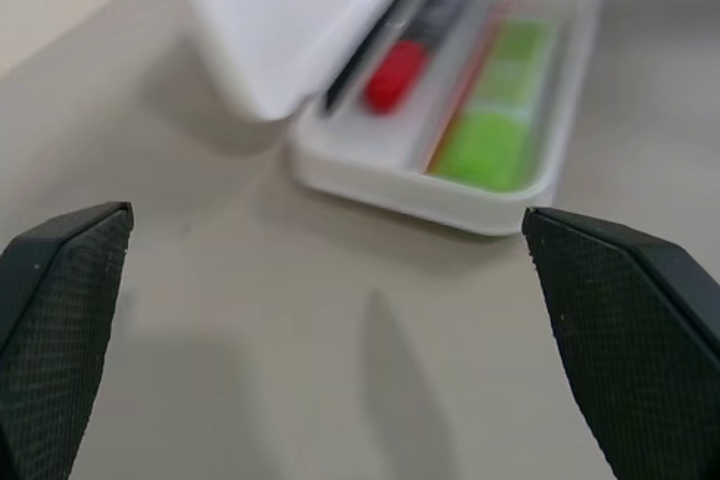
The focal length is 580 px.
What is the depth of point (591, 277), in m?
0.081
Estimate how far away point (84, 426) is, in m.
0.081
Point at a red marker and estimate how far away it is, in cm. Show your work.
Position in the image: (402, 66)
Opposite edges: (409, 23), (439, 45)
Size in the image = √((439 - 409)² + (45 - 23)²) = 37 px
Physical size ≈ 1.4 cm
Distance = focal length × physical size / size in the image = 580 × 1.4 / 37 = 21.9 cm
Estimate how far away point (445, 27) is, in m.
0.230
